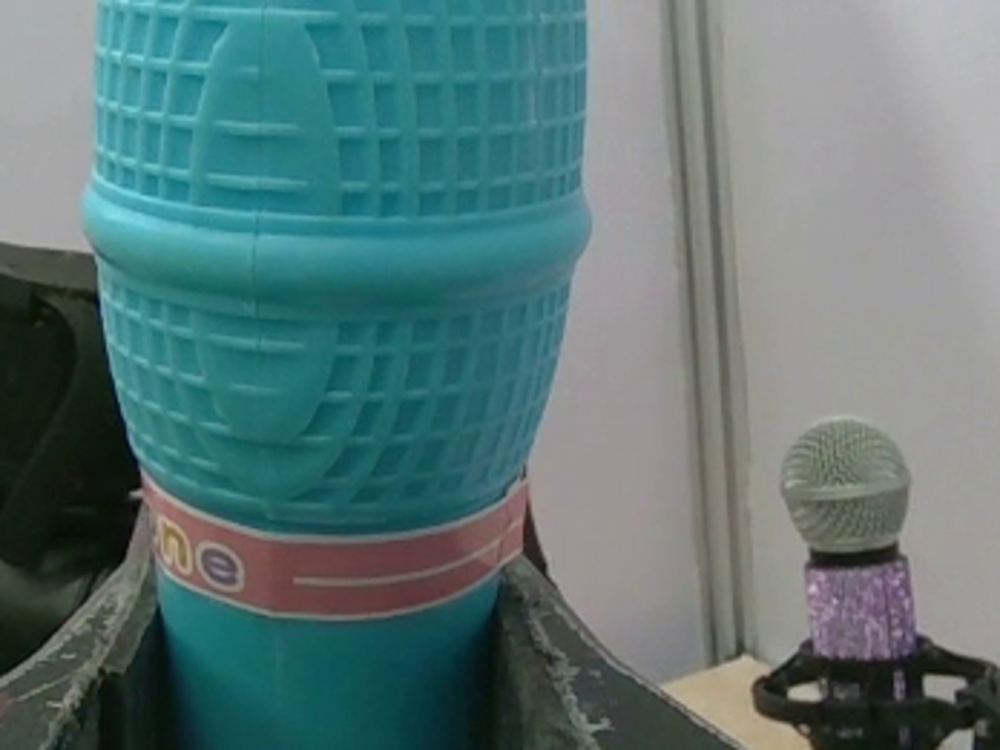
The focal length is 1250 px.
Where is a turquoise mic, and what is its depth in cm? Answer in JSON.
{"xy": [331, 199], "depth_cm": 9.6}
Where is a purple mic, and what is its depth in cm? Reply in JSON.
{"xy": [849, 481], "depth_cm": 49.1}
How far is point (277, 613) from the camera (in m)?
0.112
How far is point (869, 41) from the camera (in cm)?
76.5
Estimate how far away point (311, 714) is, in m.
0.115
